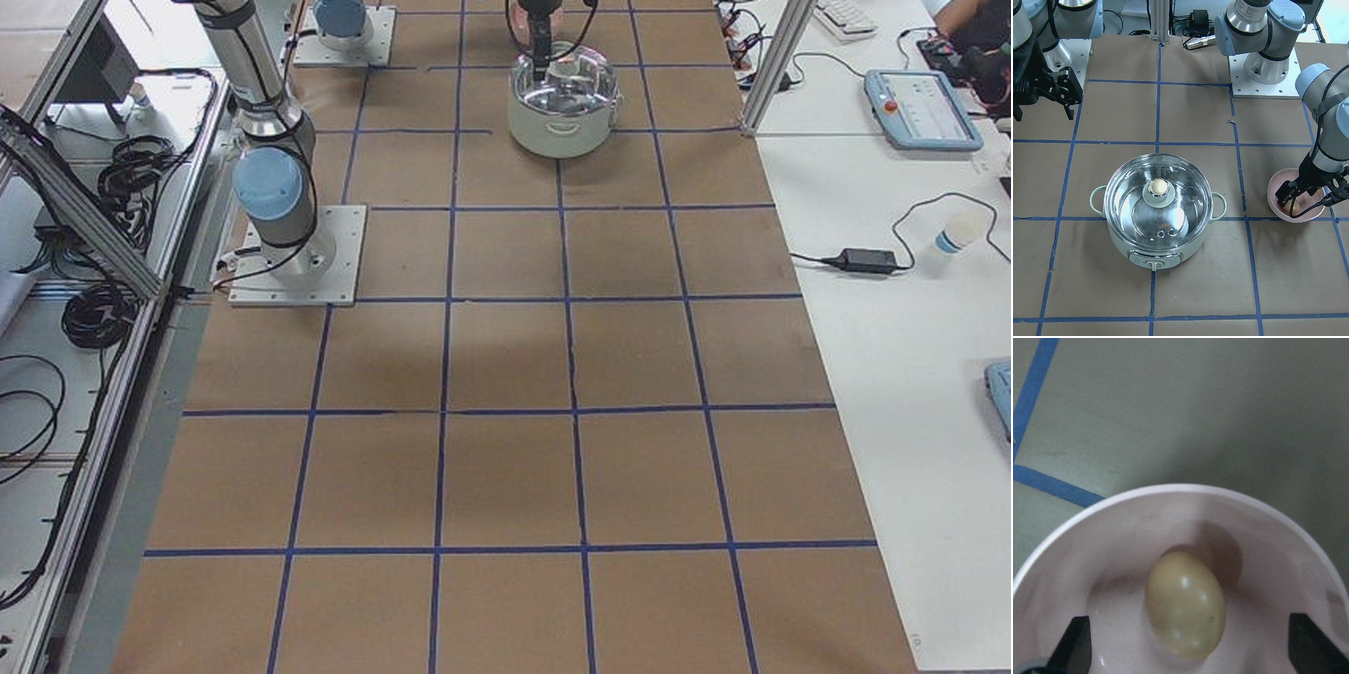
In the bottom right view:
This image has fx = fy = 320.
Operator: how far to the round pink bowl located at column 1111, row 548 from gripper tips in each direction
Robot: In the tool frame, the round pink bowl located at column 1111, row 548 is offset from the fingertips by 1.6 inches left, 1.3 inches up and 0.9 inches forward.
